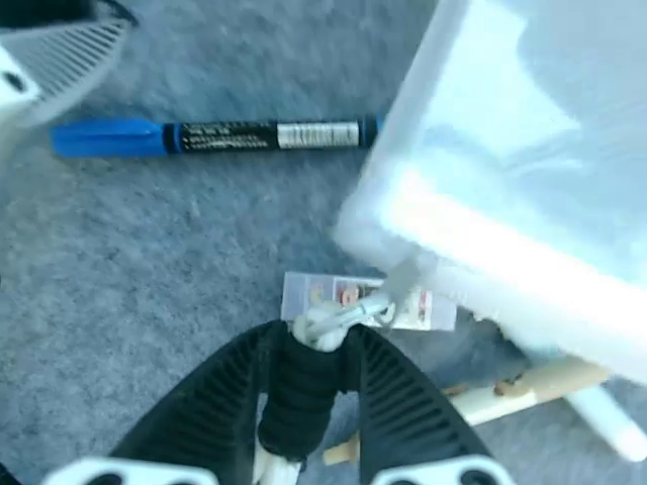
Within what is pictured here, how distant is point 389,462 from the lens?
3.12 inches

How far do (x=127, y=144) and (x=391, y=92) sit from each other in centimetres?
9.5

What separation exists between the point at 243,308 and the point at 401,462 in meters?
0.101

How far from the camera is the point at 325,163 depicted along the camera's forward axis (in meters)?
0.166

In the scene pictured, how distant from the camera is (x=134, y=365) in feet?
0.552

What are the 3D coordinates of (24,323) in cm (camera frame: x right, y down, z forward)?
(-11.4, 3.0, 16.7)

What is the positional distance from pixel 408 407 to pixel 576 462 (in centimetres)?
12.1

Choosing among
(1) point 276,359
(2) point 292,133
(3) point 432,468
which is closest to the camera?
(3) point 432,468

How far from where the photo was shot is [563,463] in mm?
171

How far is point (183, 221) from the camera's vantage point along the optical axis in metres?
0.167

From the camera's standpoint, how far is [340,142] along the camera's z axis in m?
0.163

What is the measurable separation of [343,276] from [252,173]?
5.0cm

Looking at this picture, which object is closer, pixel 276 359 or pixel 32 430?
pixel 276 359

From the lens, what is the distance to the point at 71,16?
142 millimetres

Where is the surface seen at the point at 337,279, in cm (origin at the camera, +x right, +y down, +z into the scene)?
(0.1, 1.3, 15.8)

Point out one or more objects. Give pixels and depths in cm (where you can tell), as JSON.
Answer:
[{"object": "blue-capped black marker pen", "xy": [212, 135], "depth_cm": 16.0}, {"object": "grey carpet", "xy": [152, 263], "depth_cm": 16.8}, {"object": "translucent white plastic pouch", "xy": [505, 152]}, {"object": "pale wooden stick", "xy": [526, 389], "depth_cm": 15.3}]

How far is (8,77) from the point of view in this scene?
10.2cm

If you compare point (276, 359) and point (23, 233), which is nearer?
point (276, 359)
